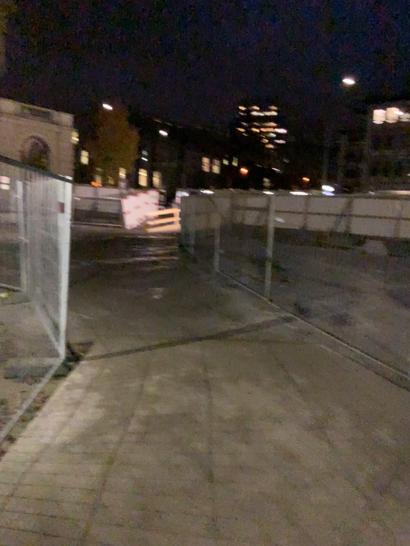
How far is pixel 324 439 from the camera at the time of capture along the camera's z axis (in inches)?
124

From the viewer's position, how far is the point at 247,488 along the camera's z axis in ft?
8.16

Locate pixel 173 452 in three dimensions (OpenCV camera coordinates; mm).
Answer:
(-194, 1155, 2838)

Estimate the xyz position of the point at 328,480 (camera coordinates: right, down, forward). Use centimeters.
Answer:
(72, 123, 262)

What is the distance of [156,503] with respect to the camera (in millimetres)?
2289

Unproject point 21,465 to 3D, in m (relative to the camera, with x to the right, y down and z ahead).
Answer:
(-1.03, 1.11, 2.56)

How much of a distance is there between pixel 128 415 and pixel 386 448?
5.93ft

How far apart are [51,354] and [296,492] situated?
2497 millimetres

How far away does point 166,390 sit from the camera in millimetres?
3979

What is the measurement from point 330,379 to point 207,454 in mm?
2223

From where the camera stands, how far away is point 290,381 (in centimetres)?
449

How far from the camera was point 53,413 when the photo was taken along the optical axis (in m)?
3.28

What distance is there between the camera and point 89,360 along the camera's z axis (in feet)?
15.4

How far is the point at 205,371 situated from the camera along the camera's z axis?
4.67m

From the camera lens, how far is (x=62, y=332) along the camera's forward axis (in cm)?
410
